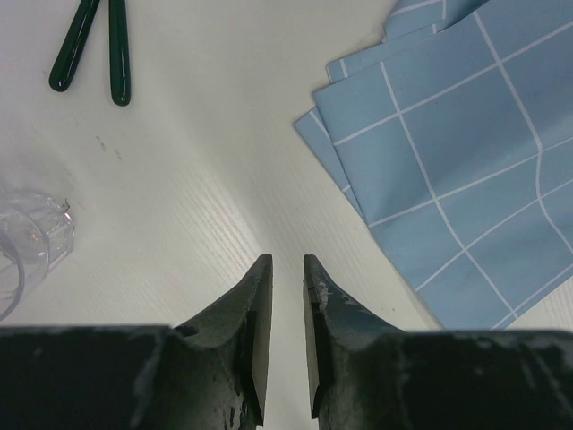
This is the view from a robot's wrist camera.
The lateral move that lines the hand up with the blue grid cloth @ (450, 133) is 15 cm right.
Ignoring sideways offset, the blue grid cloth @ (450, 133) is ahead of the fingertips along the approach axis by 18 cm.
